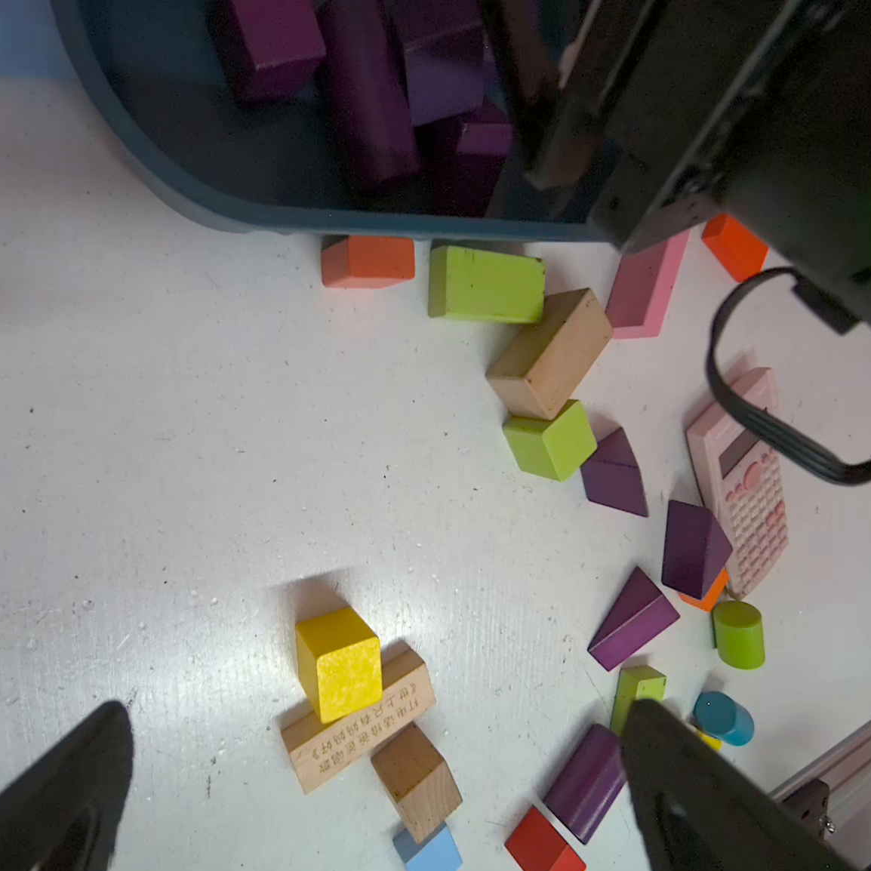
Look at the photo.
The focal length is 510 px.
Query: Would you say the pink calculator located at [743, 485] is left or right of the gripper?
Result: right
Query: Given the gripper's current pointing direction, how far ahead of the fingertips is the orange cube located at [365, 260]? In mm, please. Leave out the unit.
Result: 141
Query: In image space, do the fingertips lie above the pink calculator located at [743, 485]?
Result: Nope.
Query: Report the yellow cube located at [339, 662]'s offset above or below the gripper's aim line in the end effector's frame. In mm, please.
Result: 83 down
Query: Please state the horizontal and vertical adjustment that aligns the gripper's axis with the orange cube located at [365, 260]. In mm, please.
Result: 4 left / 59 up
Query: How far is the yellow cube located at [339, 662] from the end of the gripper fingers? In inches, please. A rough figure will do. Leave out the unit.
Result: 5
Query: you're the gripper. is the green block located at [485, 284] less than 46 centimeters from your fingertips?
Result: Yep.
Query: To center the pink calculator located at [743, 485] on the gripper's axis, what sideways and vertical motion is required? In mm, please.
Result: 256 right / 95 down
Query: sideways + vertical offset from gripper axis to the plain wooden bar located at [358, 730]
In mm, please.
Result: 8 left / 130 down
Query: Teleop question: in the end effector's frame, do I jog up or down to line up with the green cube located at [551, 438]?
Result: down
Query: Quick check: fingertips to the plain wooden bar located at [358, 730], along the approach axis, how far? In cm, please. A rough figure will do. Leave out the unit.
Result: 9
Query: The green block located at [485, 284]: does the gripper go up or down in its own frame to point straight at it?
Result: up
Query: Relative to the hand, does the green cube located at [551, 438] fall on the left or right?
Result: right
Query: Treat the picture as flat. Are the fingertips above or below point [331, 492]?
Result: Below.
